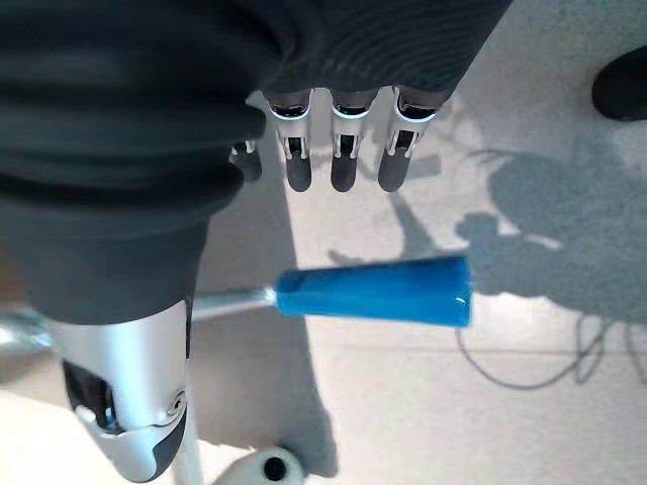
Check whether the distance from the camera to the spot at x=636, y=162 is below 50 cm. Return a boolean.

True

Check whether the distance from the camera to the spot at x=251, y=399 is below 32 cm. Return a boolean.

False

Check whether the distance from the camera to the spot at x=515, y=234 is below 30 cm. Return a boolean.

False

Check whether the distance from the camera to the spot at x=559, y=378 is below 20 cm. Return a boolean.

False

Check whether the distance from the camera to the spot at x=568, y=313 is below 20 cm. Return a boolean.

False

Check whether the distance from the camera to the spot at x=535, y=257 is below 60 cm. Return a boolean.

True

